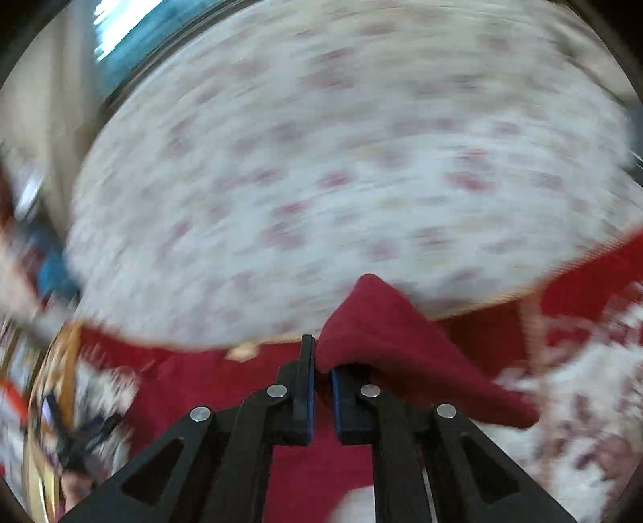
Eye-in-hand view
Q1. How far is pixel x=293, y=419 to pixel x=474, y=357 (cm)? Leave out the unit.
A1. 26.7

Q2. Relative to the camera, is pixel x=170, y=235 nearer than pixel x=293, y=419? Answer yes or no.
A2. No

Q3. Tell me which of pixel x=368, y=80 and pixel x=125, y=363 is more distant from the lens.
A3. pixel x=125, y=363

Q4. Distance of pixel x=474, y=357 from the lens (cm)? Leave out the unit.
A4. 24.2

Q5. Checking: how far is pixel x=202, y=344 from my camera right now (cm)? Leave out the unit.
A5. 43.2

